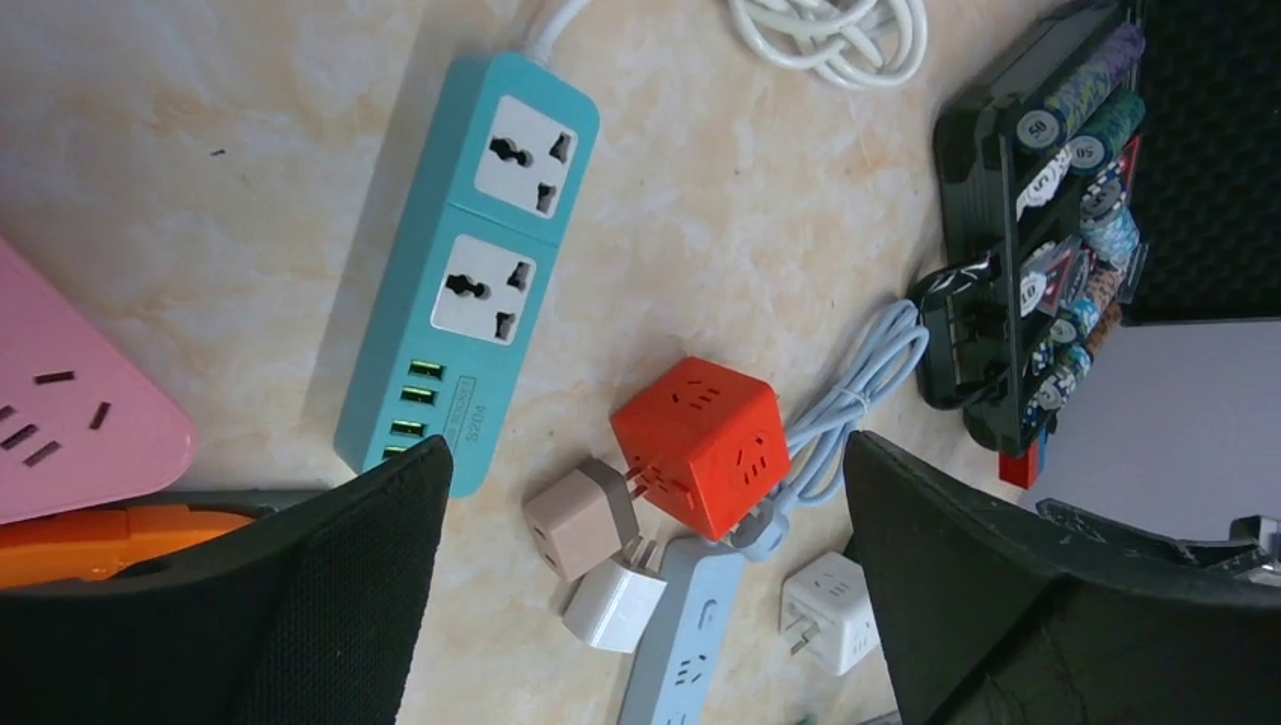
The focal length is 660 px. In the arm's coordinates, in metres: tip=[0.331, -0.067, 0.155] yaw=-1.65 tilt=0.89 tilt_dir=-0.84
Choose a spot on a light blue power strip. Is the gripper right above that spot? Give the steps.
Light blue power strip: at (496, 188)
Going straight down, the gripper lands at: (446, 352)
Offset right in the picture ≈ 0.022 m
Offset up in the picture ≈ 0.057 m
Picture right, in the arm's axes = (cos(yaw), sin(yaw)) = (cos(-1.65), sin(-1.65)) = (-0.079, -0.997)
Picture up, in the arm's axes = (-sin(yaw), cos(yaw)) = (0.997, -0.079)
Move = offset right × picture right + offset up × picture up = 0.022 × (-0.079, -0.997) + 0.057 × (0.997, -0.079) = (0.055, -0.026) m
New position = tip + move = (0.331, -0.067) + (0.055, -0.026) = (0.386, -0.093) m
Distance to move = √(0.055² + (-0.026)²) = 0.061 m
Lined up (within 0.02 m)? 0.061 ≥ 0.02, so no
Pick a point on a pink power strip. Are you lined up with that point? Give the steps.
Pink power strip: at (95, 431)
Going straight down, the gripper lands at: (446, 352)
Offset right in the picture ≈ -0.097 m
Offset up in the picture ≈ -0.005 m
Picture right, in the arm's axes = (cos(yaw), sin(yaw)) = (cos(-1.65), sin(-1.65)) = (-0.079, -0.997)
Picture up, in the arm's axes = (-sin(yaw), cos(yaw)) = (0.997, -0.079)
Move = offset right × picture right + offset up × picture up = -0.097 × (-0.079, -0.997) + (-0.005) × (0.997, -0.079) = (0.003, 0.097) m
New position = tip + move = (0.331, -0.067) + (0.003, 0.097) = (0.334, 0.030) m
Distance to move = √(0.003² + 0.097²) = 0.097 m
Lined up (within 0.02 m)? 0.097 ≥ 0.02, so no
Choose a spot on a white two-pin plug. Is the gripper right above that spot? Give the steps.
White two-pin plug: at (825, 612)
Going straight down, the gripper lands at: (446, 352)
Offset right in the picture ≈ 0.254 m
Offset up in the picture ≈ -0.226 m
Picture right, in the arm's axes = (cos(yaw), sin(yaw)) = (cos(-1.65), sin(-1.65)) = (-0.079, -0.997)
Picture up, in the arm's axes = (-sin(yaw), cos(yaw)) = (0.997, -0.079)
Move = offset right × picture right + offset up × picture up = 0.254 × (-0.079, -0.997) + (-0.226) × (0.997, -0.079) = (-0.245, -0.235) m
New position = tip + move = (0.331, -0.067) + (-0.245, -0.235) = (0.086, -0.302) m
Distance to move = √((-0.245)² + (-0.235)²) = 0.339 m
Lined up (within 0.02 m)? 0.339 ≥ 0.02, so no
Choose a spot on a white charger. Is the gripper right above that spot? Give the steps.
White charger: at (620, 589)
Going straight down, the gripper lands at: (446, 352)
Offset right in the picture ≈ 0.085 m
Offset up in the picture ≈ -0.139 m
Picture right, in the arm's axes = (cos(yaw), sin(yaw)) = (cos(-1.65), sin(-1.65)) = (-0.079, -0.997)
Picture up, in the arm's axes = (-sin(yaw), cos(yaw)) = (0.997, -0.079)
Move = offset right × picture right + offset up × picture up = 0.085 × (-0.079, -0.997) + (-0.139) × (0.997, -0.079) = (-0.145, -0.074) m
New position = tip + move = (0.331, -0.067) + (-0.145, -0.074) = (0.186, -0.141) m
Distance to move = √((-0.145)² + (-0.074)²) = 0.163 m
Lined up (within 0.02 m)? 0.163 ≥ 0.02, so no
